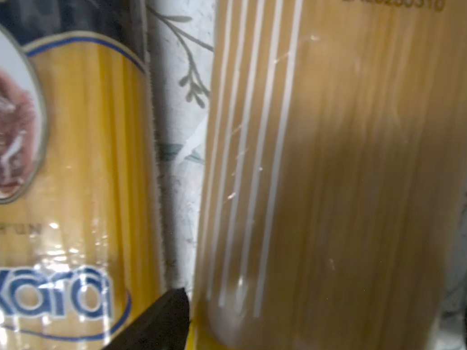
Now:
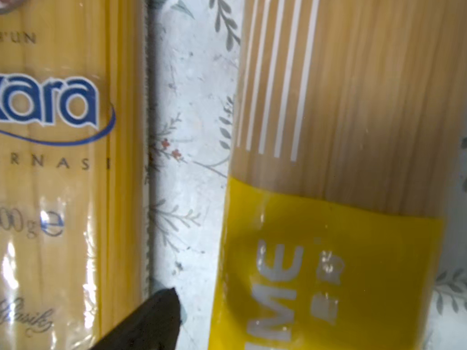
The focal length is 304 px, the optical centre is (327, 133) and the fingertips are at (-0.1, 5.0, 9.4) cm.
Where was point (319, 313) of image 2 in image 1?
out of view
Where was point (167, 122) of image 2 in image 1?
[187, 279]
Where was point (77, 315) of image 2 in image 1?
out of view
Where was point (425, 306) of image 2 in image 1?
out of view
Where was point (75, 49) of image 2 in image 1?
[83, 237]
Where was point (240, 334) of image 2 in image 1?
out of view
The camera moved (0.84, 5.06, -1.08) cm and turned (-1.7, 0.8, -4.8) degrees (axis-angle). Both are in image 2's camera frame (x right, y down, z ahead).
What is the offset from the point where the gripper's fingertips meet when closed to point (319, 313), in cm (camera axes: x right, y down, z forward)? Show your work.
Same point in image 1: out of view, so can't triangulate
Estimated depth ~ 8.9 cm
Right of the camera ~ -0.2 cm
Down from the camera ~ 5.0 cm
Offset = (right, down, depth) - fingertips = (-0.2, 5.0, 8.9) - (-0.1, 5.0, 9.4) = (-0.1, 0.0, -0.5) cm
Would closing now pinch that exact spot? yes
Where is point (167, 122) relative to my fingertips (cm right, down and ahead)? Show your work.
Same point in image 1: (187, 279)
Lens distortion: small
With the camera's turn undone = (187, 279) rotated by (1.7, -0.8, 4.8) degrees = (172, 257)
Parallax in y = 257 - 122 = 135 px
Pixels from centre = 257 - 133 = 124 px
Depth = (focal length * move down - pixels from centre * move ahead) / parallax = (304 * 5.06 - 124 * (-1.08)) / 135 = (1538.24 - (-133.92)) / 135 = 1672.16 / 135 = 12.4 cm
Right of the camera = (x - centre x) * depth / focal length = (167 - 327) * 12.4 / 304 = -6.5 cm
Down from the camera = (y - centre y) * depth / focal length = (122 - 133) * 12.4 / 304 = -0.4 cm
Offset = (right, down, depth) - fingertips = (-6.5, -0.4, 12.4) - (-0.1, 5.0, 9.4) = (-6.4, -5.4, 3.0) cm
Would closing now pinch that exact spot? no
